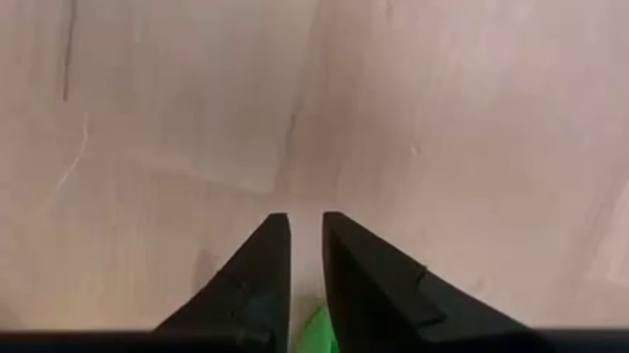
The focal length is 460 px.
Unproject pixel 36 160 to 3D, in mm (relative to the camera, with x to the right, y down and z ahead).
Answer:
(-88, -5, 137)

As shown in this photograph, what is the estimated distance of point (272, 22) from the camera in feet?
0.41

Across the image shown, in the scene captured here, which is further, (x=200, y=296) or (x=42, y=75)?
(x=42, y=75)

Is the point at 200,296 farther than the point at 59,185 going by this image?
No

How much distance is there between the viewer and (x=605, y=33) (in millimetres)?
126

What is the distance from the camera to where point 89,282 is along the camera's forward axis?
5.84 inches

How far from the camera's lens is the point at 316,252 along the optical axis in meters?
0.14

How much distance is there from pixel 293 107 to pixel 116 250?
0.07 meters

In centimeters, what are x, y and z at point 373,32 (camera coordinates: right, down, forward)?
(1.5, -3.9, 12.6)

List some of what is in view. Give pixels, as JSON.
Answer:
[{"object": "small green block", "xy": [310, 352]}]

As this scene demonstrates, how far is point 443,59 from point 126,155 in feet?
0.31

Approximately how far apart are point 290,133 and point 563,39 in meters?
0.07

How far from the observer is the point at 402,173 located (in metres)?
0.14

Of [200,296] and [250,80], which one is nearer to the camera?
[200,296]

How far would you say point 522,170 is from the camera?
137 mm

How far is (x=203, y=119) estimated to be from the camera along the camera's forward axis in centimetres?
13.3

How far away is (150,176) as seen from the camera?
0.453 ft

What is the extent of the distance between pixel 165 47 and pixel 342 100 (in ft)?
0.17
